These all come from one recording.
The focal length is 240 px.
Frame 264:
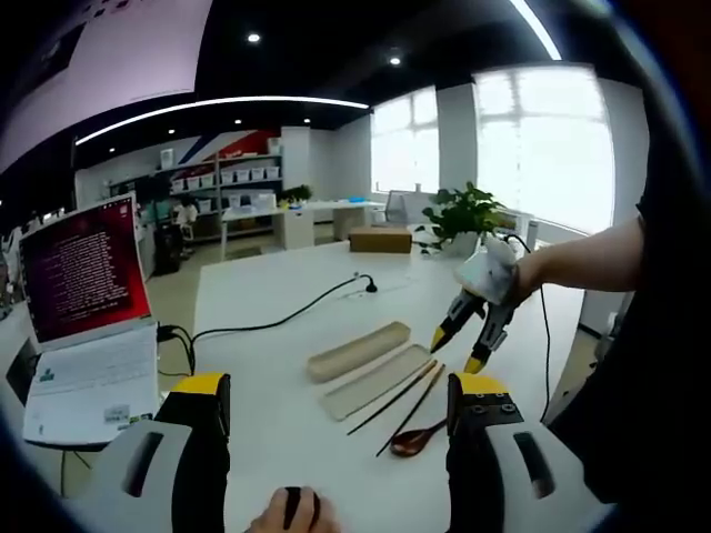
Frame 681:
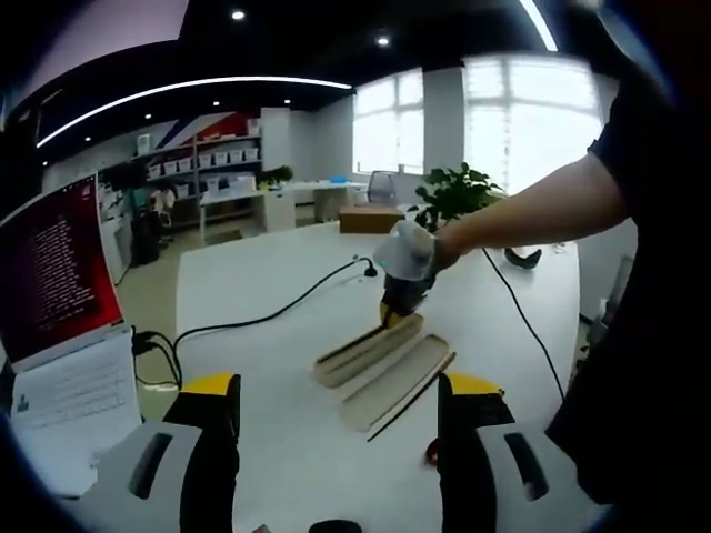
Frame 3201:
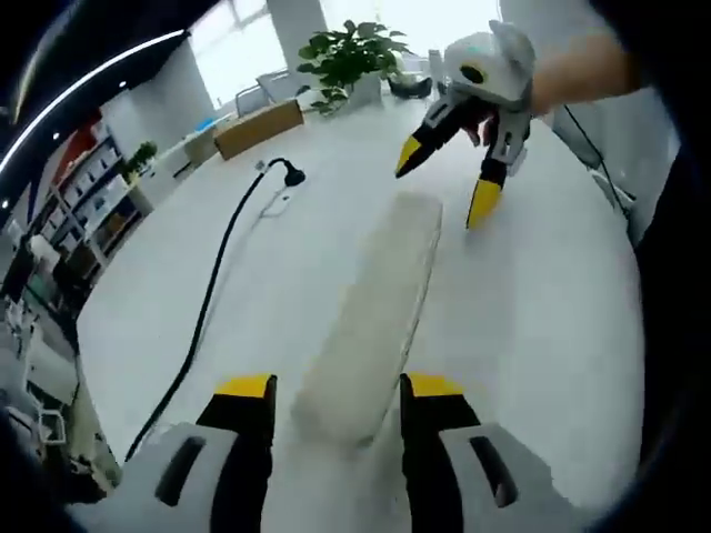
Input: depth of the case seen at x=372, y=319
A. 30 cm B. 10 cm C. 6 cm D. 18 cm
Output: D
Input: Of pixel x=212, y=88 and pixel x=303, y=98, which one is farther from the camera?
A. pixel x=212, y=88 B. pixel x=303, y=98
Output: A
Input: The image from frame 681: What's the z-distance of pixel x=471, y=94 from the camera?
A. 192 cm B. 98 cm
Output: A
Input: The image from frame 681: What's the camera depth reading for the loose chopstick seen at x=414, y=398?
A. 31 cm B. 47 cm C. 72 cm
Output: A
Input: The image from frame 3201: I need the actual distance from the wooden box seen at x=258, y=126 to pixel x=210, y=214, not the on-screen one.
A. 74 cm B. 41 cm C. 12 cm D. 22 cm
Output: B
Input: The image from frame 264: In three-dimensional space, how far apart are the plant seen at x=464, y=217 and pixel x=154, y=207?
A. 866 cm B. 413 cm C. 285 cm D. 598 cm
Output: B
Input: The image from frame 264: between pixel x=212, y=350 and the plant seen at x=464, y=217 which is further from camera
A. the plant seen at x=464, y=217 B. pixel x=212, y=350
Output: A
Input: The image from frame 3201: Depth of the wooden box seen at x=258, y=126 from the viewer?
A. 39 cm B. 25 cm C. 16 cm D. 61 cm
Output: D
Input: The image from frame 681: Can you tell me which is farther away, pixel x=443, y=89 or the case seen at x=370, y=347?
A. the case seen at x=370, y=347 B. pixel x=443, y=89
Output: B
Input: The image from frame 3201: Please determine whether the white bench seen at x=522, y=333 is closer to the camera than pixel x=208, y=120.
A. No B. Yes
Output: B
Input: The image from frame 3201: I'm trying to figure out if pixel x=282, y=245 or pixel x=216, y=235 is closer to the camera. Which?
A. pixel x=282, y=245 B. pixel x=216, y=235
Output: A
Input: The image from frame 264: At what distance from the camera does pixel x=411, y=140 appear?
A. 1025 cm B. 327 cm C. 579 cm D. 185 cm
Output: B
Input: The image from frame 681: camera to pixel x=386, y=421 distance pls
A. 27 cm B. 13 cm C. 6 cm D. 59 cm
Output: A
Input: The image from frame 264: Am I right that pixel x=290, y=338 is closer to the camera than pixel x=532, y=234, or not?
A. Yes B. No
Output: A
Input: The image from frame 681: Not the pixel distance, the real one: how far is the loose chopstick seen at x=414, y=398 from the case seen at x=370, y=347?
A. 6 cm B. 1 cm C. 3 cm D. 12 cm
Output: D
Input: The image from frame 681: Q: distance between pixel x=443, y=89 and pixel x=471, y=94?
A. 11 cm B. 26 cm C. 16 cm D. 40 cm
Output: D
